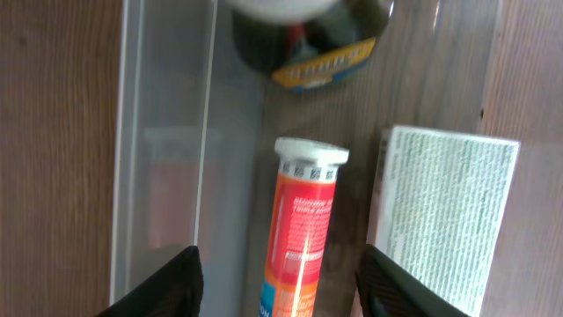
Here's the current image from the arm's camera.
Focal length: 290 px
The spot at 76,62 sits 17.6 cm from the camera.
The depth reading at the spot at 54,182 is 18.8 cm.
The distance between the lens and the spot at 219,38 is 15.9 cm.
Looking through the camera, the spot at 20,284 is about 20.1 cm away.
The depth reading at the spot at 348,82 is 15.1 cm.
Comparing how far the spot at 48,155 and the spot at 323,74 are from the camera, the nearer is the spot at 323,74.
